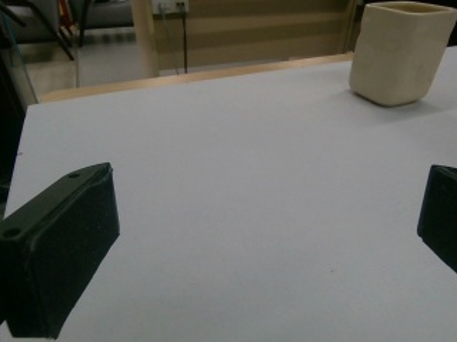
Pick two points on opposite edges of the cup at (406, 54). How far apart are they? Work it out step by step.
Actual span: about 10.0 cm
Endpoints: (357, 43), (441, 62)
Span in pixels = sqrt((441 - 357)^2 + (62 - 43)^2) = 86 px
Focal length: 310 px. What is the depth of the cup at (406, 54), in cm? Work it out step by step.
Distance = focal length * actual span / span in pixels = 310 * 10.0 / 86 = 36.0 cm
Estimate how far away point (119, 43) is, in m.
3.349
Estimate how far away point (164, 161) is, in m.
0.284
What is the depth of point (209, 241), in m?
0.209
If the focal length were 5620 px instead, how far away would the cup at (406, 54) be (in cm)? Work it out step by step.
Distance = focal length * actual span / span in pixels = 5620 * 10.0 / 86 = 653.5 cm
